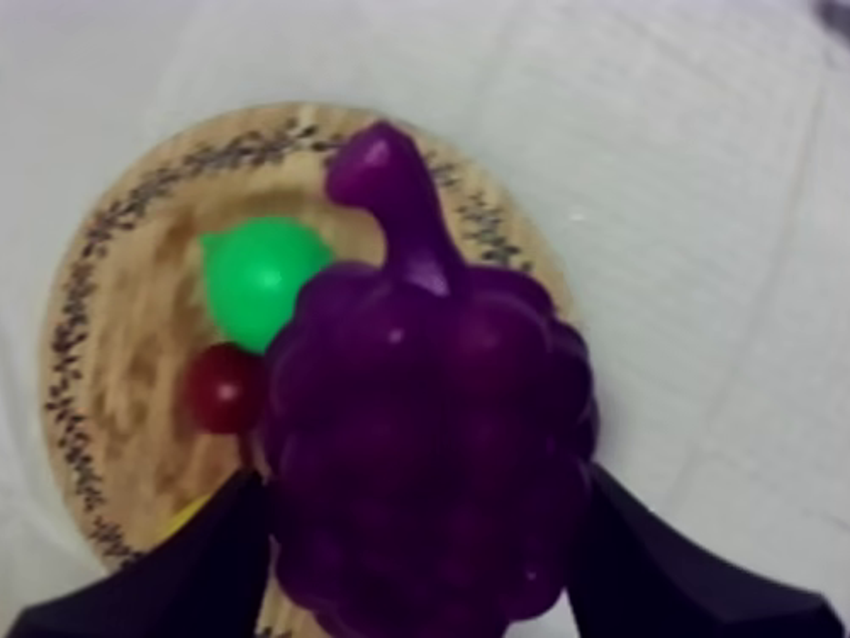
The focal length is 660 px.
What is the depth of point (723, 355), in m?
0.318
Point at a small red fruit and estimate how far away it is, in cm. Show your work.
Position in the image: (224, 389)
Endpoints: (222, 345), (222, 433)
Size in the image = 433 - 345 = 88 px
Real size ≈ 4.5 cm
Distance from the camera = focal length × real size / size in the image = 660 × 4.5 / 88 = 33.8 cm
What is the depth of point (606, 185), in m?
0.331
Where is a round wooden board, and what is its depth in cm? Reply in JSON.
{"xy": [102, 357], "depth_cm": 37.4}
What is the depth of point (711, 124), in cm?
32.0
